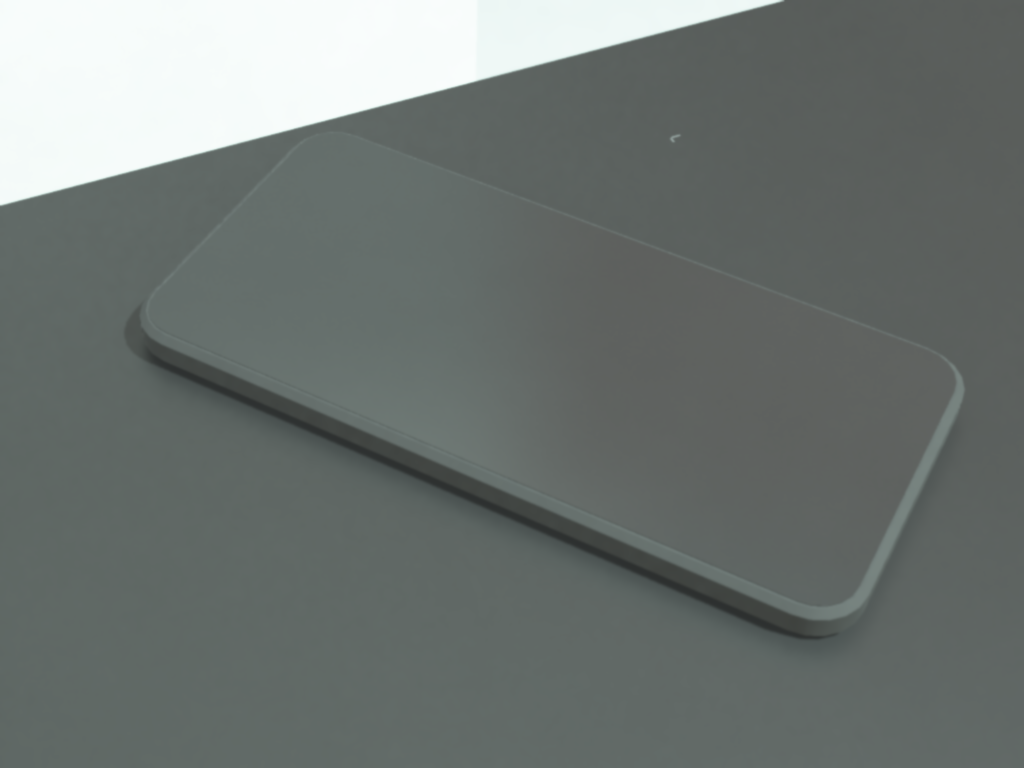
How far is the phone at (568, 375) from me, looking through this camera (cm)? About 35.9 centimetres
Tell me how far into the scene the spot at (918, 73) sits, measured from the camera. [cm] About 44.6 centimetres
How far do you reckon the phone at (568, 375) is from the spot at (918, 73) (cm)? About 14.8 centimetres
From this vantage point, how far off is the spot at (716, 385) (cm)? About 35.8 centimetres
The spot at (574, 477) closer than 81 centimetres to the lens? Yes
